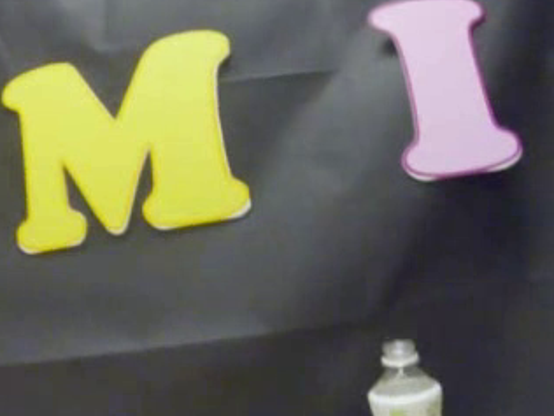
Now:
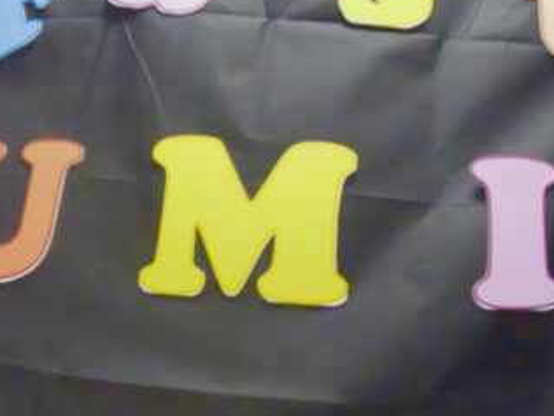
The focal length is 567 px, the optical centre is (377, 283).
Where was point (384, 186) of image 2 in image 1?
[269, 65]
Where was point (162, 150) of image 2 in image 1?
[11, 92]
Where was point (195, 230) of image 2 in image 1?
[62, 168]
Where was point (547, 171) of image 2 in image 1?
[468, 7]
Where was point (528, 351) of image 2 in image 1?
[493, 226]
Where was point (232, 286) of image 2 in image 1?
[117, 222]
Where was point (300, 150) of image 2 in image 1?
[160, 47]
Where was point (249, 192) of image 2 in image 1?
[111, 109]
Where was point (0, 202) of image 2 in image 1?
out of view
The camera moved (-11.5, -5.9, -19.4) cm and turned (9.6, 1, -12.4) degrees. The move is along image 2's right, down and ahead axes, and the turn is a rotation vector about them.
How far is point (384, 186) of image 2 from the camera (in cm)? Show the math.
In image 1: (269, 65)
Lens distortion: too large to triangulate
Estimated depth ≈ 97.5 cm
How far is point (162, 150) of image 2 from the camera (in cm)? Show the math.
In image 1: (11, 92)
Lens distortion: too large to triangulate
Estimated depth ≈ 91.8 cm
